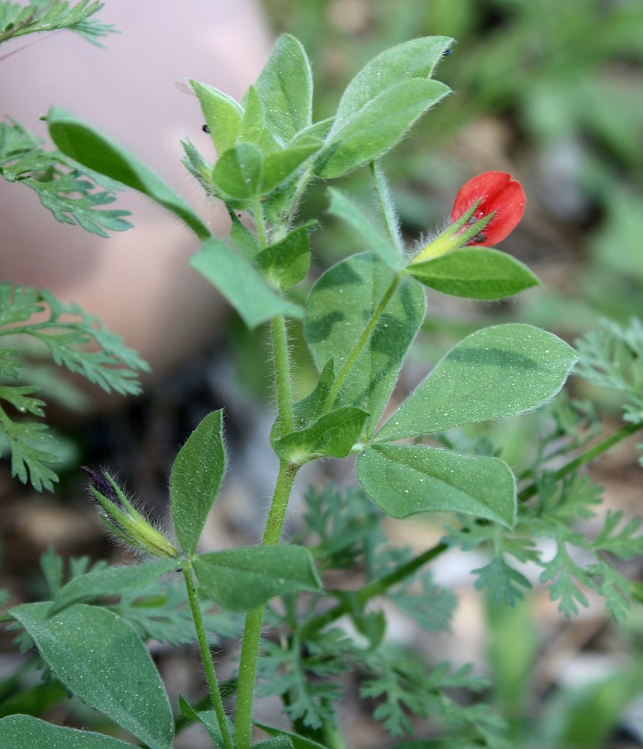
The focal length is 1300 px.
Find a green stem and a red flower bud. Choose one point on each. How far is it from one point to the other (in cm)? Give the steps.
Green stem: at (360, 344), depth ≈ 20.5 cm
Red flower bud: at (491, 202), depth ≈ 21.1 cm
Offset across the image ≈ 3.1 cm
Depth offset = 21.1 - 20.5 = 0.6 cm
Total distance = √(offset across the image² + depth offset²) = √(3.1² + 0.6²) = 3.2 cm
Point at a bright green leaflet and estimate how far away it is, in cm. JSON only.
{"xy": [485, 380], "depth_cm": 21.9}
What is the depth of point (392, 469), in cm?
20.8
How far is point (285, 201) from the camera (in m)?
0.21
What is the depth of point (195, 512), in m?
0.20
